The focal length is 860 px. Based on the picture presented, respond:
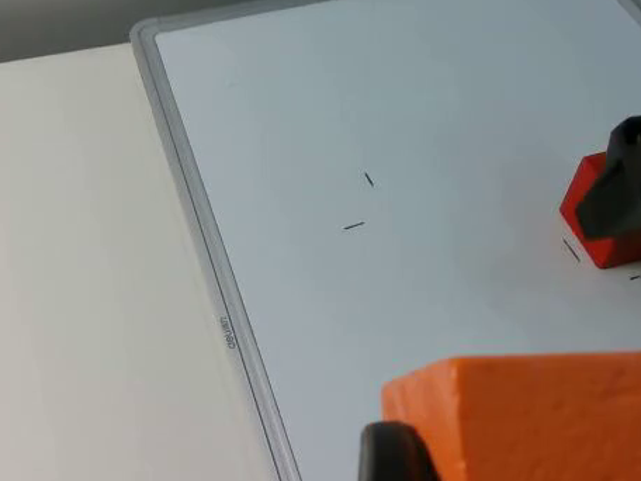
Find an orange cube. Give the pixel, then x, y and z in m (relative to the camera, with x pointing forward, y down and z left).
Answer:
(589, 435), at (0.103, 0.023, -0.031)

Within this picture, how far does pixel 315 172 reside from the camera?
1.867 feet

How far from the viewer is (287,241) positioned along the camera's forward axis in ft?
1.745

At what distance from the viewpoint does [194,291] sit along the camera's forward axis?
0.512 metres

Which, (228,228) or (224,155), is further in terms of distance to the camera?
(224,155)

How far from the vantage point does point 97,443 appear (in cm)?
44.9

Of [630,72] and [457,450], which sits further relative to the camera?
[630,72]

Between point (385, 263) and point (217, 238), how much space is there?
10.5 cm

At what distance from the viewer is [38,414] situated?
18.01 inches

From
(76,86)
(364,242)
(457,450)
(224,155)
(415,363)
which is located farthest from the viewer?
(76,86)

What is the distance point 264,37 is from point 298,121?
0.311ft

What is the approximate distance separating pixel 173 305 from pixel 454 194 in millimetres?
195

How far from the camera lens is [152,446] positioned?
0.449 meters

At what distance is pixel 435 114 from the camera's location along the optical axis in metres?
0.609

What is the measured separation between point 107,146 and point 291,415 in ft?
0.787

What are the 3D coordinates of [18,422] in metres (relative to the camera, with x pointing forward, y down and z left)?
(0.454, 0.097, 0.160)

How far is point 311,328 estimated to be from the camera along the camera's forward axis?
0.493m

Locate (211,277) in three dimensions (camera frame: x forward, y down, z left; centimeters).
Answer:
(51.3, 2.2, 6.5)
